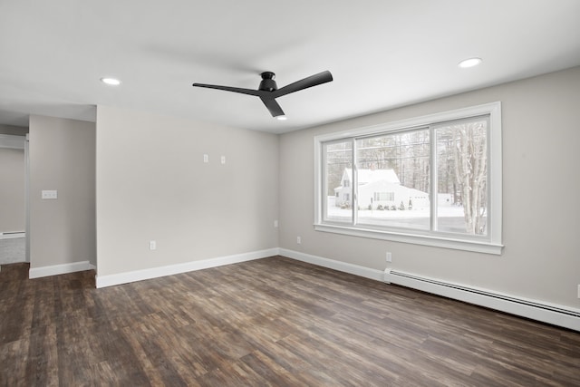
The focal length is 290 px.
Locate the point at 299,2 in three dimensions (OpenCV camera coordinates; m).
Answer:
(0.06, -1.14, 1.71)

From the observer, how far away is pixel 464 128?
3.35 meters

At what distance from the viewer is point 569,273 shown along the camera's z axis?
8.65 ft

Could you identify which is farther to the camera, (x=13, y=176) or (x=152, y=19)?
(x=13, y=176)

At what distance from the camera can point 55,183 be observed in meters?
4.40

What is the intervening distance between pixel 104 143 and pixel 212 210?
1.80m

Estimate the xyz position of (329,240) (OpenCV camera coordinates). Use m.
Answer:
(0.65, 0.78, 4.76)

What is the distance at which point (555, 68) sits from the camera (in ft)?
8.62

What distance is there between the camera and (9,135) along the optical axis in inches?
191

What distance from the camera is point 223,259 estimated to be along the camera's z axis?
489 centimetres

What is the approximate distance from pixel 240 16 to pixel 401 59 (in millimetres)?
1406

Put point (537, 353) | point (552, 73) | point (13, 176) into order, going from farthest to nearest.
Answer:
point (13, 176) > point (552, 73) > point (537, 353)

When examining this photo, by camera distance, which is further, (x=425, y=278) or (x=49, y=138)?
(x=49, y=138)

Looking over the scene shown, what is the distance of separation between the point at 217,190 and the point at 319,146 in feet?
6.27

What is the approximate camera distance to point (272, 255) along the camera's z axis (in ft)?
18.3

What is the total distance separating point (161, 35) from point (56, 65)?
1.24 m

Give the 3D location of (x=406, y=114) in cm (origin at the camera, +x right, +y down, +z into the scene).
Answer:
(154, -104, 379)

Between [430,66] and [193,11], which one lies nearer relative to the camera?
[193,11]

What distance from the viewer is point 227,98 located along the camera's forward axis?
343cm

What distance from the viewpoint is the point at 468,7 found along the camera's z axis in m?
1.76

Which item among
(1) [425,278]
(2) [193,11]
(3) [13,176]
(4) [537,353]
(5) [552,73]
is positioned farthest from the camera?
(3) [13,176]

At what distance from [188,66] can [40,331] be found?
274 centimetres

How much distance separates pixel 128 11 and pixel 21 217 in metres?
8.75
